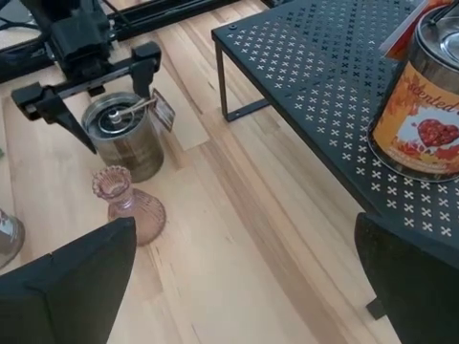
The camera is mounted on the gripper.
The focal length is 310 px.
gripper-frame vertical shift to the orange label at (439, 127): Up: 0.6 inches.
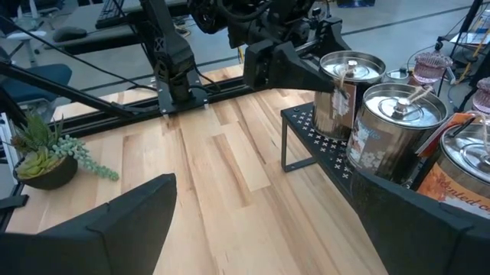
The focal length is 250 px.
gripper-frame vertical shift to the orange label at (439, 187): Down: 2.1 inches.
